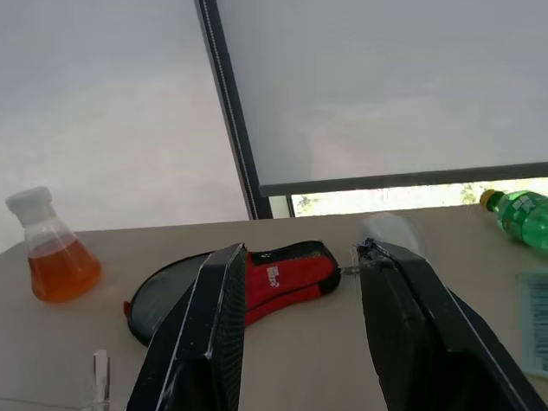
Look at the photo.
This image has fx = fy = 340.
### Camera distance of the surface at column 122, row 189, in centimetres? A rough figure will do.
The depth is 93 centimetres.

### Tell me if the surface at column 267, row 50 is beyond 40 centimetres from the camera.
yep

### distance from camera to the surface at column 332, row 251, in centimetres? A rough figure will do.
48 centimetres.

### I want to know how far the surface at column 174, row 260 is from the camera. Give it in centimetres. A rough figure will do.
It's 55 centimetres away.

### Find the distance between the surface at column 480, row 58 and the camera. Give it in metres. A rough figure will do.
Roughly 0.58 metres from the viewpoint.

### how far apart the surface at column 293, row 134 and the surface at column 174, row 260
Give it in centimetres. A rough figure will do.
The distance is about 37 centimetres.

